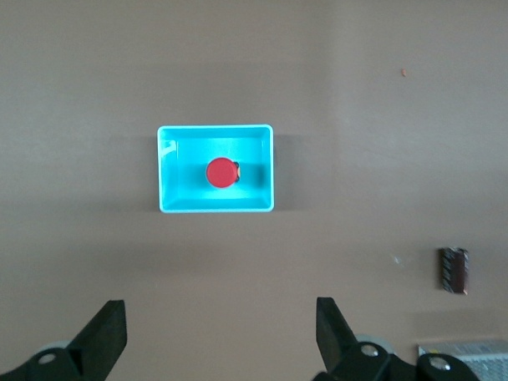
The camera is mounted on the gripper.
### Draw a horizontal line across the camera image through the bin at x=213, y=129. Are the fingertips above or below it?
below

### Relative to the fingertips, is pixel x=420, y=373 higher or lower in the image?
lower

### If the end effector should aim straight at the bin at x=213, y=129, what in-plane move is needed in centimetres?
3.0 to the left, 11.2 up

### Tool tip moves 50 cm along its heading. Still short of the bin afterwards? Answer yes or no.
no

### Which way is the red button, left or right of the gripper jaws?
left

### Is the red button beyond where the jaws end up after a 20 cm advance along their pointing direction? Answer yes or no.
yes

